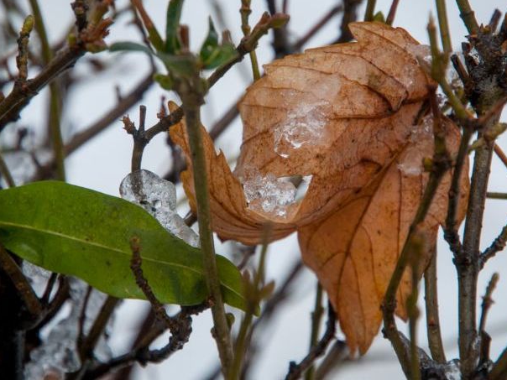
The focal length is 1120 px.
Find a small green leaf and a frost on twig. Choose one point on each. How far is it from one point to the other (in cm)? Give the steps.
Small green leaf: at (98, 242), depth ≈ 21.0 cm
Frost on twig: at (158, 202), depth ≈ 22.5 cm
Offset in the image plane ≈ 1.2 cm
Depth offset = 22.5 - 21.0 = 1.5 cm
Straight-line distance = √(offset in the image plane² + depth offset²) = √(1.2² + 1.5²) = 1.9 cm
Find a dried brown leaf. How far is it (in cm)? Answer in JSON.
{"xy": [342, 161], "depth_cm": 21.7}
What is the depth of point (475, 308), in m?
0.204
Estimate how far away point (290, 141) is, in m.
0.214
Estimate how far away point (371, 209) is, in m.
0.223
